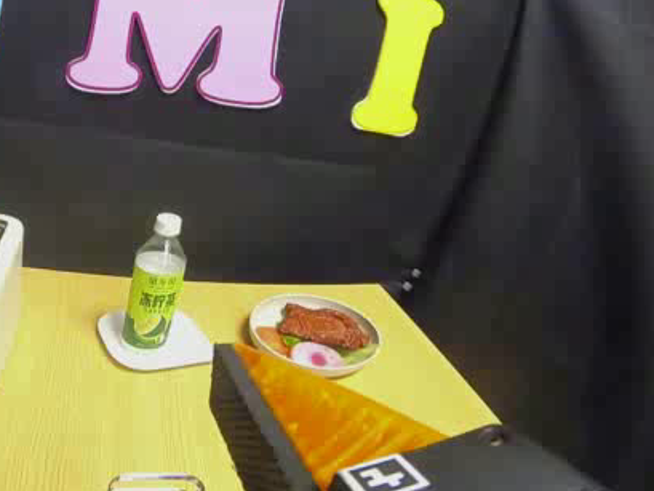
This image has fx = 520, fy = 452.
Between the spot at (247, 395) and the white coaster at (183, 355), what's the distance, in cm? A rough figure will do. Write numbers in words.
Fifty-seven centimetres

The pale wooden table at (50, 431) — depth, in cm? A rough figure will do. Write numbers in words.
Forty-seven centimetres

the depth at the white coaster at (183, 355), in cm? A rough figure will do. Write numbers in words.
Sixty-six centimetres

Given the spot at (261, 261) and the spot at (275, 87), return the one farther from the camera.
The spot at (261, 261)

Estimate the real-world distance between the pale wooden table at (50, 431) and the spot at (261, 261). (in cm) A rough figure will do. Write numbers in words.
Fifty-five centimetres

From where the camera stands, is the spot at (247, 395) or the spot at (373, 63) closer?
The spot at (247, 395)

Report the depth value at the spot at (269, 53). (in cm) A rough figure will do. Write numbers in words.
Seventy-seven centimetres

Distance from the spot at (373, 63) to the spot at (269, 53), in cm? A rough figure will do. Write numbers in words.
Twenty centimetres

